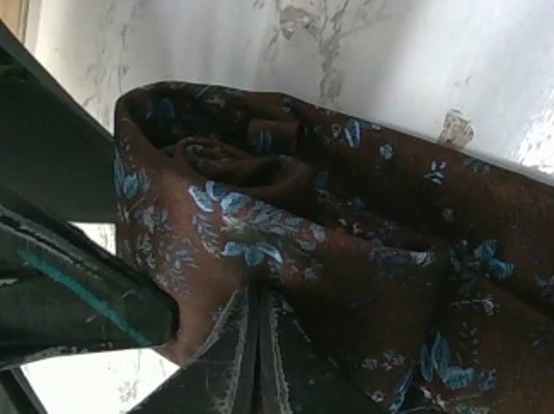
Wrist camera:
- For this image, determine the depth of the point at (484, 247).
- It's roughly 13.3 cm from the lens.
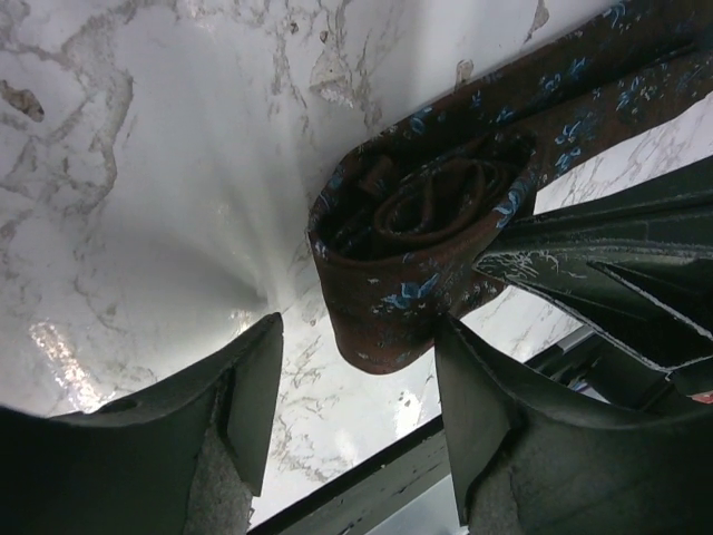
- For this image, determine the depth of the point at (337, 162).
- It's roughly 13.3 cm from the lens.
